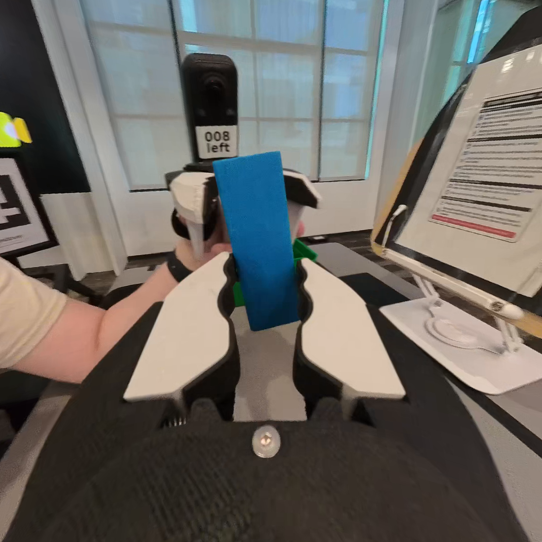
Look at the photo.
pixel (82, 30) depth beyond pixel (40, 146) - 0.90 m
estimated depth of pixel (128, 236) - 2.70 m
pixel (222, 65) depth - 0.19 m
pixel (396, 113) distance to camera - 2.99 m
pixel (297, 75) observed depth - 2.70 m
